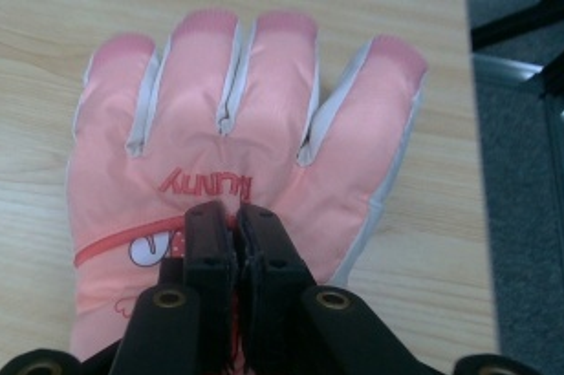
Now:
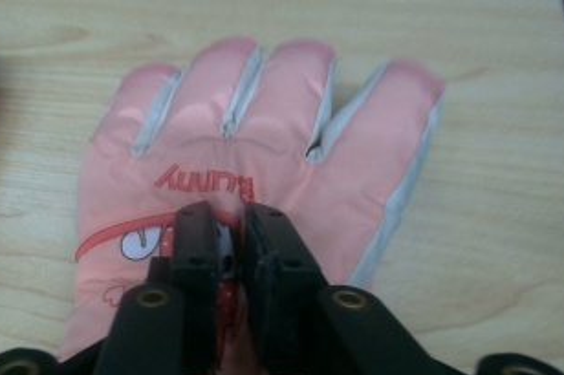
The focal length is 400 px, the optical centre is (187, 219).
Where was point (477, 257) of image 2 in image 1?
out of view
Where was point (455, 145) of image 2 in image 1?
hidden
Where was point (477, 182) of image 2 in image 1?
hidden
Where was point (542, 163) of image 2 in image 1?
[432, 346]
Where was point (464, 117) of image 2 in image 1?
[362, 284]
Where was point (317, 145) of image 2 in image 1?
moved
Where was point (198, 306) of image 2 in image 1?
on the gripper
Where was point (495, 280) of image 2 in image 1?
out of view
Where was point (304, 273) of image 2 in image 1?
on the gripper
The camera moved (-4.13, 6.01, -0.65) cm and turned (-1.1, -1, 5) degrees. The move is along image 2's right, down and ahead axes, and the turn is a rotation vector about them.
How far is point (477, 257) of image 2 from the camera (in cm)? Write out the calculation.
Same point in image 1: out of view, so can't triangulate
Estimated depth ≈ 14.4 cm
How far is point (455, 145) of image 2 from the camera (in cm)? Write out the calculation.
Same point in image 1: hidden, so can't triangulate
Estimated depth ≈ 16.2 cm
